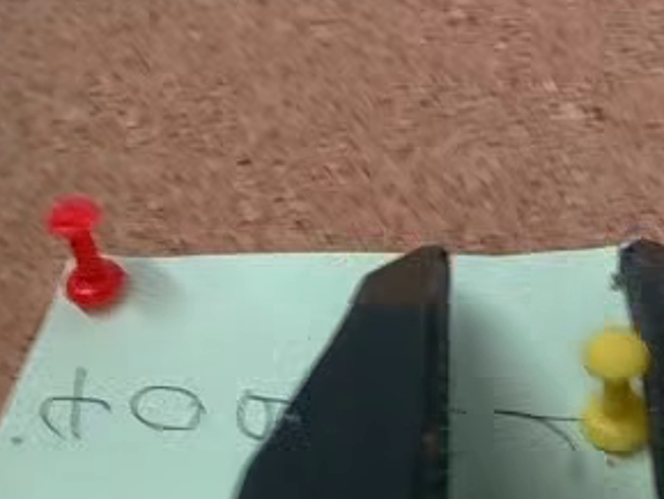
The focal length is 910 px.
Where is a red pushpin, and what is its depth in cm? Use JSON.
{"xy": [97, 283], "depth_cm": 11.4}
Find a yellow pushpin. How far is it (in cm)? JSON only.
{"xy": [612, 421], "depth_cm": 9.5}
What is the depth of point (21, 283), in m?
0.119
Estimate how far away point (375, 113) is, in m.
0.136
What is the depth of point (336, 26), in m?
0.151
